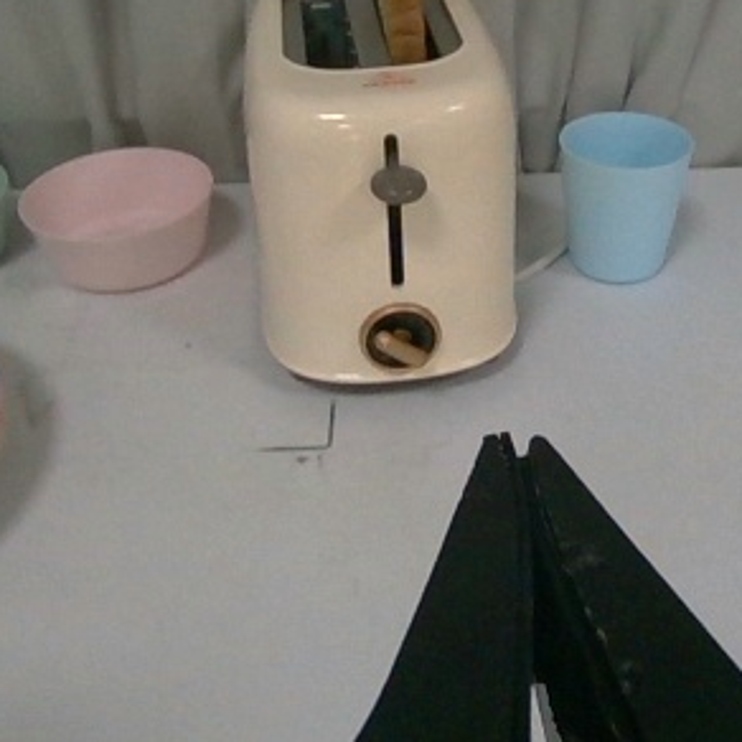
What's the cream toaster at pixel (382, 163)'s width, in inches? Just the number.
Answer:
4.9
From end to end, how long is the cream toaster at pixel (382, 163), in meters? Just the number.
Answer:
0.190
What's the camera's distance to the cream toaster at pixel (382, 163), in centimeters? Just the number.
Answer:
45.2
